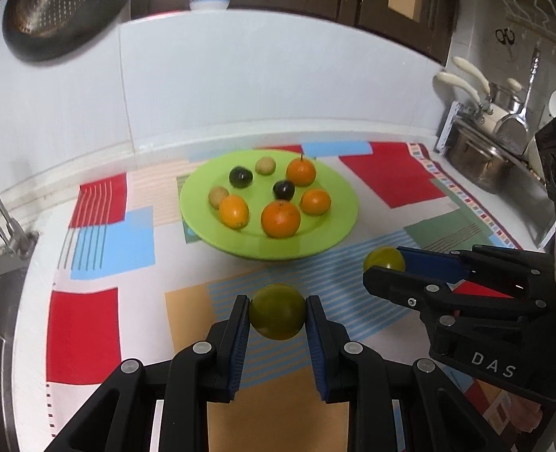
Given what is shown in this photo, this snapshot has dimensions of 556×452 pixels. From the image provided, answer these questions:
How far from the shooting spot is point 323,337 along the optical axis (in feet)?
0.28

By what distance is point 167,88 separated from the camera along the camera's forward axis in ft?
0.92

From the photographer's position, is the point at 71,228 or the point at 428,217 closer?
the point at 71,228

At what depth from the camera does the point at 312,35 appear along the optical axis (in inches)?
11.57

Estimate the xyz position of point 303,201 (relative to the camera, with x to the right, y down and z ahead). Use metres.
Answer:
(0.030, -0.028, 0.279)

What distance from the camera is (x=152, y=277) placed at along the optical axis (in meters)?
0.21

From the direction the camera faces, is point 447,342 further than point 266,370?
No

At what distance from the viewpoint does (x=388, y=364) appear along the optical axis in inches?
2.77

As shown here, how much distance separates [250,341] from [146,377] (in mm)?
124

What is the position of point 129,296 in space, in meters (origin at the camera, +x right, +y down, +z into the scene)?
(-0.141, 0.064, 0.192)

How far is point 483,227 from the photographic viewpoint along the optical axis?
0.33 m

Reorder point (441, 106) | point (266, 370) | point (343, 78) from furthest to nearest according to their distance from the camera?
point (441, 106)
point (343, 78)
point (266, 370)

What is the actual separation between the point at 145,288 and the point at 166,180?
0.18m

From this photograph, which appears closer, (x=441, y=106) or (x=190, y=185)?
(x=190, y=185)

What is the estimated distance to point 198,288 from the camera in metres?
0.21

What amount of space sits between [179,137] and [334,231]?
10.54 inches

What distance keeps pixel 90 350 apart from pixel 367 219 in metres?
0.34

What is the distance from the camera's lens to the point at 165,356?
0.16m

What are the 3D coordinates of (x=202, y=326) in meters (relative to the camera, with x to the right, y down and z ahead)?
(-0.063, 0.082, 0.182)

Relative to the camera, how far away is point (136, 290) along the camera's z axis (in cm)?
19.8

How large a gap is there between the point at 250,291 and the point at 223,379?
146 mm

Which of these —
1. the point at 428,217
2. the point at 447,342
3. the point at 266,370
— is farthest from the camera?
the point at 428,217

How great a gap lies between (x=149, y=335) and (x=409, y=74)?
2.024 feet
